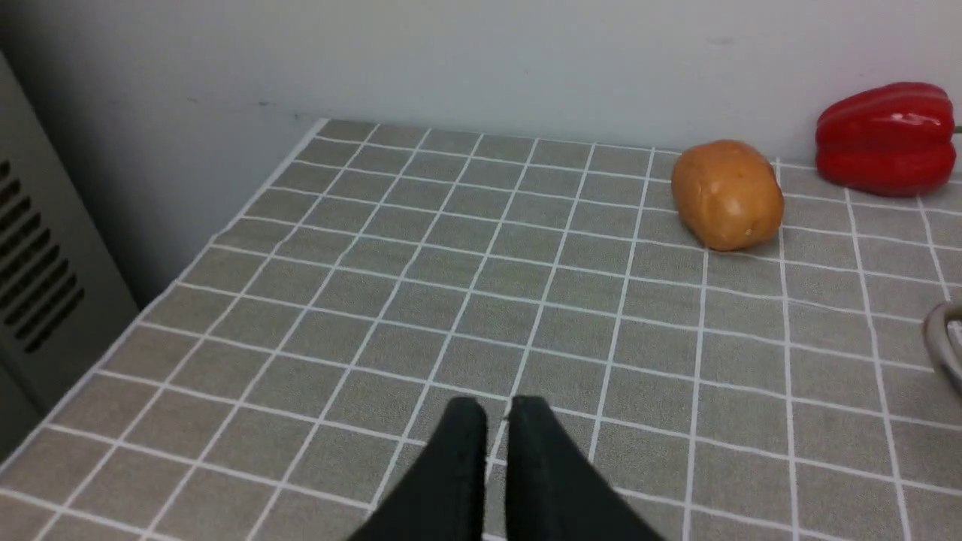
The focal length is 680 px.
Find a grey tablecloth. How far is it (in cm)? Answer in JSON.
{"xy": [422, 300], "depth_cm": 40.9}
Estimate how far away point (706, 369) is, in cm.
36.3
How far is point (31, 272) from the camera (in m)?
0.54
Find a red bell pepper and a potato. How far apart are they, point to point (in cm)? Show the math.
Red bell pepper: pixel (886, 138), depth ≈ 44.3 cm
Potato: pixel (725, 193), depth ≈ 40.3 cm
Gap across the image ≈ 12.5 cm
Depth gap = 44.3 − 40.3 = 4.0 cm
Distance = √(gap across the image² + depth gap²) = √(12.5² + 4.0²) = 13.1 cm
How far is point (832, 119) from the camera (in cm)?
46.3
